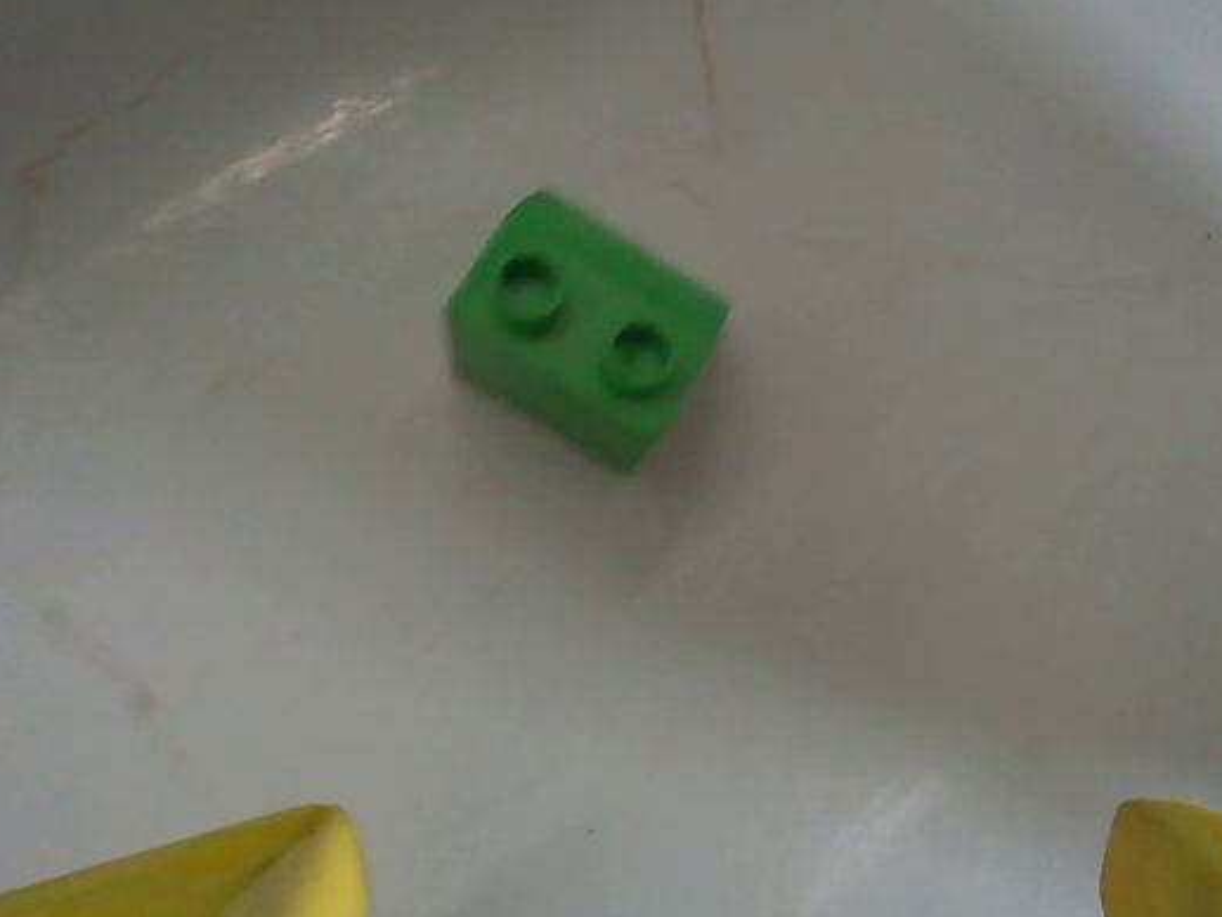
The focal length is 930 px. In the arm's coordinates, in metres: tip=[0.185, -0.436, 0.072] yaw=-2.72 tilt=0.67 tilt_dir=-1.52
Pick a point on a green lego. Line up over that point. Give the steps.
Green lego: pixel (570, 320)
Spot straight below the gripper: (643, 790)
Gap right in the picture ≈ -0.015 m
Gap up in the picture ≈ 0.062 m
Picture right, in the arm's axes = (cos(yaw), sin(yaw)) = (cos(-2.72), sin(-2.72)) = (-0.912, -0.409)
Picture up, in the arm's axes = (-sin(yaw), cos(yaw)) = (0.409, -0.912)
Move = gap right × picture right + gap up × picture up = -0.015 × (-0.912, -0.409) + 0.062 × (0.409, -0.912) = (0.039, -0.050) m
Target = tip + move = (0.185, -0.436) + (0.039, -0.050) = (0.224, -0.486) m
Length of the move = √(0.039² + (-0.050)²) = 0.063 m
Already lined up (within 0.02 m)? 0.063 ≥ 0.02, so no
